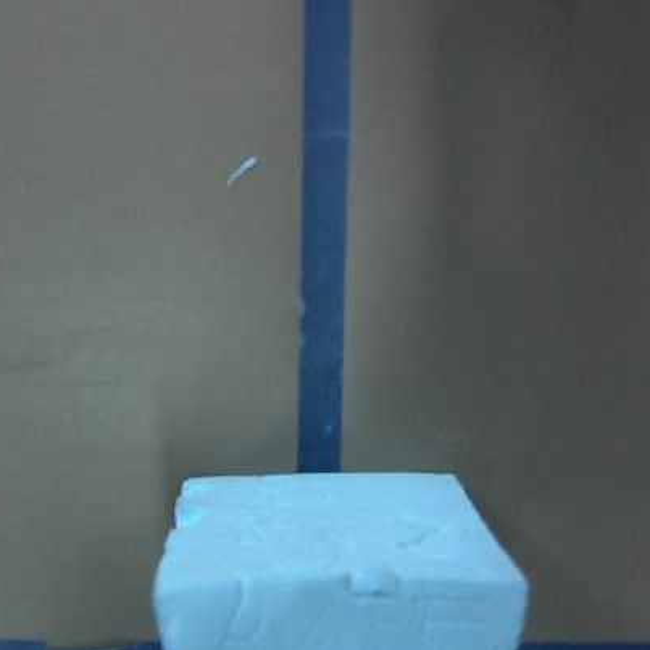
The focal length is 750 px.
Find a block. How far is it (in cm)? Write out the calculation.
Position in the image: (339, 612)
Opposite edges: (158, 623), (521, 623)
Size in the image = 521 - 158 = 363 px
True size ≈ 5.8 cm
Depth = focal length · true size / size in the image = 750 · 5.8 / 363 = 12.0 cm
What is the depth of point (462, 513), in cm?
14.0
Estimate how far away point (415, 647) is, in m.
0.120
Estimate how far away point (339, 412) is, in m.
0.171
